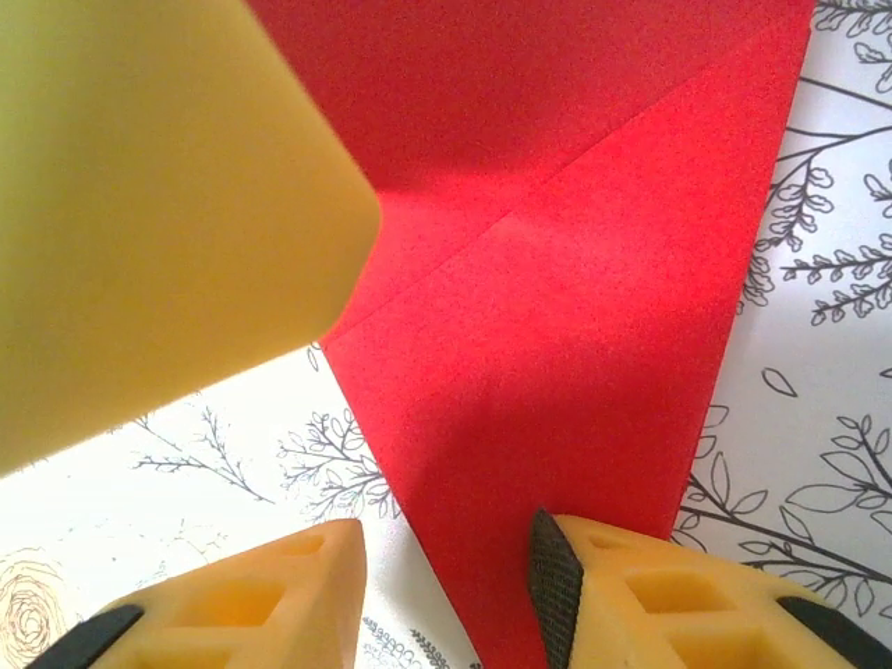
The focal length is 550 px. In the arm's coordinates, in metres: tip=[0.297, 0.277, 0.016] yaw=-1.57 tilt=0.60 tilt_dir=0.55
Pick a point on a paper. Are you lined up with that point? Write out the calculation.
Paper: pixel (586, 279)
Spot straight below the gripper: (464, 534)
Gap right in the image ≈ 0.023 m
Gap up in the image ≈ 0.045 m
Image right, in the arm's axes = (cos(yaw), sin(yaw)) = (cos(-1.57), sin(-1.57)) = (0.001, -1.000)
Image up, in the arm's axes = (-sin(yaw), cos(yaw)) = (1.000, 0.001)
Move = gap right · image right + gap up · image up = 0.023 · (0.001, -1.000) + 0.045 · (1.000, 0.001) = (0.045, -0.023) m
Target = tip + move = (0.297, 0.277) + (0.045, -0.023) = (0.342, 0.254) m
Length of the move = √(0.045² + (-0.023)²) = 0.051 m
Lined up (within 0.02 m)? 0.051 ≥ 0.02, so no
